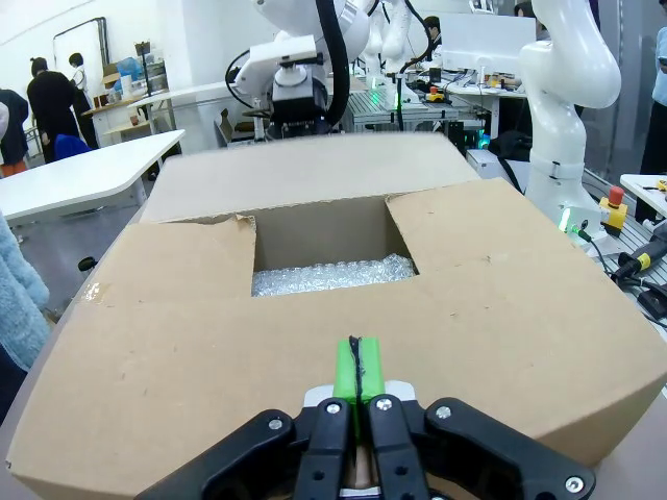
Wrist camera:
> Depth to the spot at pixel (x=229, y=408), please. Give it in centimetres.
14.2 cm
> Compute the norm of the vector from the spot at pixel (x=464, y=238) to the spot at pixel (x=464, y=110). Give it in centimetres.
202.8 cm
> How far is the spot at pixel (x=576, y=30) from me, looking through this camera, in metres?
0.426 m
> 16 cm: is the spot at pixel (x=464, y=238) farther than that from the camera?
Yes
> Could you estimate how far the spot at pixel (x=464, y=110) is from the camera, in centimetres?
198.6 cm
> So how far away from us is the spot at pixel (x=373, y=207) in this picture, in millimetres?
344 mm
